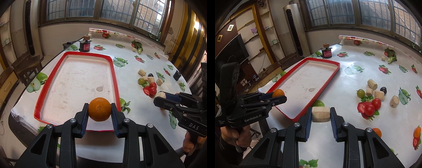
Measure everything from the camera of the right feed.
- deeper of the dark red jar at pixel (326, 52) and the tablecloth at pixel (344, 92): dark red jar
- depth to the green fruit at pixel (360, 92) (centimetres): 22
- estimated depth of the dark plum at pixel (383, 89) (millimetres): 207
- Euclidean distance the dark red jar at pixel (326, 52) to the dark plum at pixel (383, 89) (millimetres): 352
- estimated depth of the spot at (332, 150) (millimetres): 146
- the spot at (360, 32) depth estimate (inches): 38
